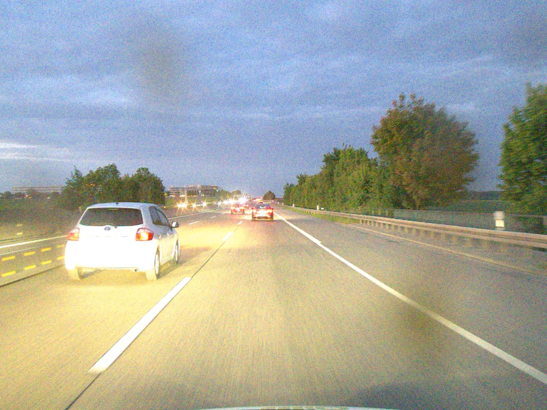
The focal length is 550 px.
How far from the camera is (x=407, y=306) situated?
819 centimetres

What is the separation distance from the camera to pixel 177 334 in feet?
21.0

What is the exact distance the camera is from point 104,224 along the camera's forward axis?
30.4 feet

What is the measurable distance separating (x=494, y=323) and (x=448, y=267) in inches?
257

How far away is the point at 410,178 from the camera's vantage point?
3768 cm

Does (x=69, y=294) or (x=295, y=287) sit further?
(x=295, y=287)

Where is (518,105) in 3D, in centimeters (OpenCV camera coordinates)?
(1493, -582, 3356)

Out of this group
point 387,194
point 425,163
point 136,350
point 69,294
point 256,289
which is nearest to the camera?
point 136,350

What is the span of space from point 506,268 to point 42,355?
1114 centimetres

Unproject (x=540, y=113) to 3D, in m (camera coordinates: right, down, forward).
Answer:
(15.77, -5.14, 32.54)

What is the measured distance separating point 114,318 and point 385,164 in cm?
4165

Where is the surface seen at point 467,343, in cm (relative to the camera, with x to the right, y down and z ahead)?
(211, 144, 602)

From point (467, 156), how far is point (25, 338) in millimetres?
36887

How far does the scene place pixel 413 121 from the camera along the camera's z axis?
39.0 meters

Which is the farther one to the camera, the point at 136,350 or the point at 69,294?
the point at 69,294

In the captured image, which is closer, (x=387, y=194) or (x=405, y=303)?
(x=405, y=303)

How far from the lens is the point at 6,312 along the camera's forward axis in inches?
307

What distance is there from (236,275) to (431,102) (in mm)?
33313

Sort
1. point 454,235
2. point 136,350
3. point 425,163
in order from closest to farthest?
1. point 136,350
2. point 454,235
3. point 425,163

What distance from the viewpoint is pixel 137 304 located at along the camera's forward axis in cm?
825

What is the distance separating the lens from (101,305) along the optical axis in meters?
8.29

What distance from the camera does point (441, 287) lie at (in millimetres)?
10157

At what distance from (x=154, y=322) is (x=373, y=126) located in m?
37.5
